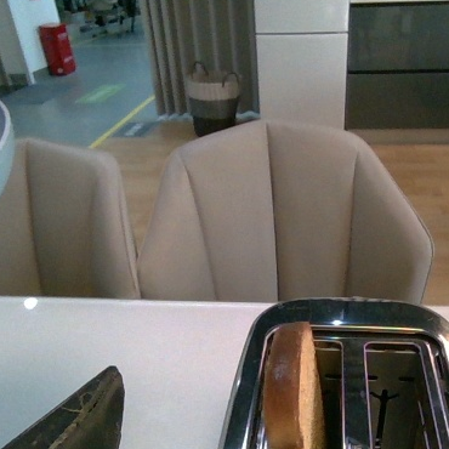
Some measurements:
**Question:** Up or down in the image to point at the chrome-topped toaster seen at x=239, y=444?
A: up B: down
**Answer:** B

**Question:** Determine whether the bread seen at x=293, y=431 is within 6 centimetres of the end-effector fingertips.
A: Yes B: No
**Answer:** B

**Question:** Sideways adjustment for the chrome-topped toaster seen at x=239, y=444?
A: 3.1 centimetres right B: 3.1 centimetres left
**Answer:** B

